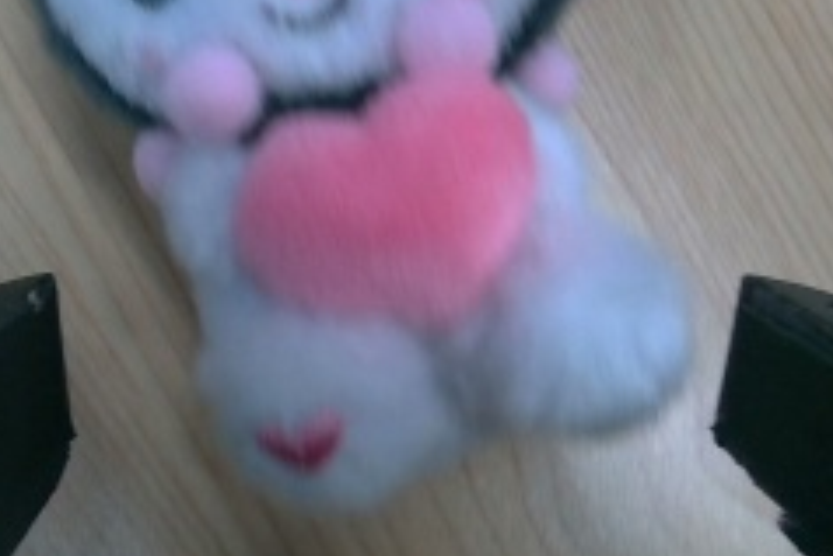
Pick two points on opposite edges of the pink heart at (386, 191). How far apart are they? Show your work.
Real size ≈ 2.3 cm
Endpoints: (356, 117), (438, 321)
Size in the image = sqrt((438 - 356)^2 + (321 - 117)^2) = 220 px
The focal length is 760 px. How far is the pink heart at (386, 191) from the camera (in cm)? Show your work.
Distance from the camera = focal length * real size / size in the image = 760 * 2.3 / 220 = 7.9 cm
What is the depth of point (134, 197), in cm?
12.2
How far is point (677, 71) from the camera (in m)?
0.126
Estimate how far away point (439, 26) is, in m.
0.080
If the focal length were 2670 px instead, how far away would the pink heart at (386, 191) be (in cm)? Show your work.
Distance from the camera = focal length * real size / size in the image = 2670 * 2.3 / 220 = 27.9 cm
